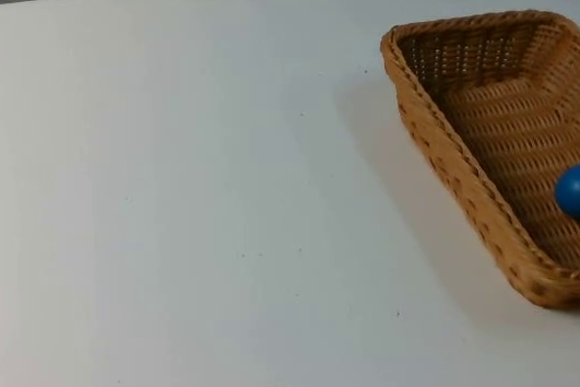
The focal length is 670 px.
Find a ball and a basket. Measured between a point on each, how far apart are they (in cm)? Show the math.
Ball: pixel (578, 190), depth ~ 52.5 cm
Basket: pixel (446, 151), depth ~ 53.1 cm
Gap across the image ~ 10.5 cm
Depth gap = 53.1 - 52.5 = 0.6 cm
Straight-line distance = sqrt(gap across the image**2 + depth gap**2) = sqrt(10.5**2 + 0.6**2) = 10.5 cm
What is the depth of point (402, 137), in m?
0.609
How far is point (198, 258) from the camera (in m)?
0.510
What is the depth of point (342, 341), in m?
0.467
